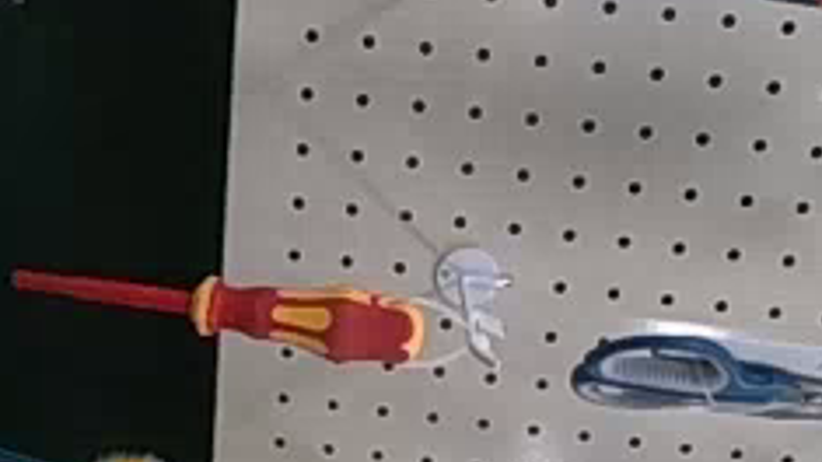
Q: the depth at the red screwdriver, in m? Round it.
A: 0.32 metres
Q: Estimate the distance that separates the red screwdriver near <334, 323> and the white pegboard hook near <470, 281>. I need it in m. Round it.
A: 0.12 metres
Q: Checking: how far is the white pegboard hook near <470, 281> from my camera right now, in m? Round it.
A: 0.41 metres
